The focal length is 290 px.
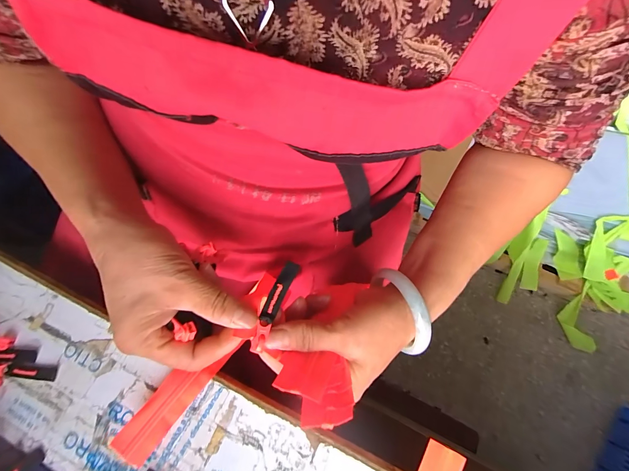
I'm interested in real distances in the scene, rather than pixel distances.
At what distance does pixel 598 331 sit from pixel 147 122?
1480mm

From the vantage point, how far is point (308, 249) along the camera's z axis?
1.026 ft

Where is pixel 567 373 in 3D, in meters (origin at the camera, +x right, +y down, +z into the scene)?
(0.830, 0.456, 0.960)

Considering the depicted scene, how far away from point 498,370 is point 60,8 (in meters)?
1.26

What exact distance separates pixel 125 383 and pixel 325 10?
34.7 cm

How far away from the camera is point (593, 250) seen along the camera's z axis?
2.788 ft

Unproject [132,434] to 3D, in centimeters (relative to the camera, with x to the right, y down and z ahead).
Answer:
(-15.7, 17.2, 25.2)

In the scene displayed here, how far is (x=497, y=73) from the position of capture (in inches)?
5.95

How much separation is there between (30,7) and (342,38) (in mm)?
146

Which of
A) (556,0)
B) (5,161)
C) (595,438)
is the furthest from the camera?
(595,438)

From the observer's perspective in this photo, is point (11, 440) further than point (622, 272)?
No

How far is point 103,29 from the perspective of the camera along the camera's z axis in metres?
0.14

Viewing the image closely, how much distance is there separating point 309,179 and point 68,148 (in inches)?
7.39

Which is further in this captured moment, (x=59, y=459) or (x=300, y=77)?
(x=59, y=459)

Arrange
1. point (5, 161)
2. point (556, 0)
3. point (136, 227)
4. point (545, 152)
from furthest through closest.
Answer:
point (5, 161)
point (545, 152)
point (136, 227)
point (556, 0)

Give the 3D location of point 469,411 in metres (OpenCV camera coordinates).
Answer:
(0.501, 0.571, 0.946)

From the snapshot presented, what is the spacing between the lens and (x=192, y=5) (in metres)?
0.14

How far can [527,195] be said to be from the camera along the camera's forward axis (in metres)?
0.26

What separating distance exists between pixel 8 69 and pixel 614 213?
1284 millimetres

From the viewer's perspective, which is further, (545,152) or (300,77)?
(545,152)

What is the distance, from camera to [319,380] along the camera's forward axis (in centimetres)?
19.0

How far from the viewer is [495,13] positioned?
13.3cm

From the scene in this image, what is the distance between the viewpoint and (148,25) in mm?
131
